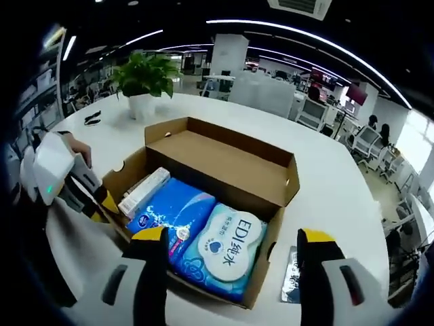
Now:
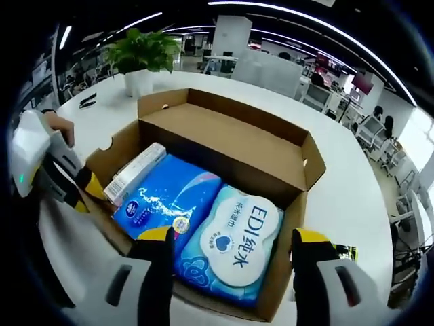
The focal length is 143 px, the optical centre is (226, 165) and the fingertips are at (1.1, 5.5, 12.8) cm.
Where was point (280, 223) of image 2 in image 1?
[263, 233]
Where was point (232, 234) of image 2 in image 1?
[222, 241]
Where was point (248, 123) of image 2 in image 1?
[240, 149]
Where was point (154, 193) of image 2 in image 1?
[161, 209]
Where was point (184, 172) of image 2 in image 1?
[185, 193]
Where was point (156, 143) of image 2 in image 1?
[162, 168]
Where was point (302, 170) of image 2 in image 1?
[283, 188]
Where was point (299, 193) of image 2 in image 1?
[278, 209]
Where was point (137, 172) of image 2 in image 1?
[146, 191]
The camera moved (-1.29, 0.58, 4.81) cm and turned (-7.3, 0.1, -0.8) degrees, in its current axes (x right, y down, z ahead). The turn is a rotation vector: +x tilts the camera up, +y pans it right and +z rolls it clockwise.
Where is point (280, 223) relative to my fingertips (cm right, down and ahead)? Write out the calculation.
Match in image 1: (263, 233)
Lens distortion: too large to triangulate
Estimated depth: about 16.1 cm
Right of the camera: about 6.8 cm
Down from the camera: about 7.3 cm
Offset = (right, down, depth) - fingertips = (6.8, 7.3, 16.1) - (1.1, 5.5, 12.8) = (5.7, 1.8, 3.3) cm
Between the fingers? no
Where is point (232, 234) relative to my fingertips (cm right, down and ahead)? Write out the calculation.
Match in image 1: (222, 241)
Lens distortion: too large to triangulate
Estimated depth: about 14.0 cm
Right of the camera: about 0.6 cm
Down from the camera: about 7.4 cm
Offset = (right, down, depth) - fingertips = (0.6, 7.4, 14.0) - (1.1, 5.5, 12.8) = (-0.5, 1.9, 1.2) cm
Between the fingers? no
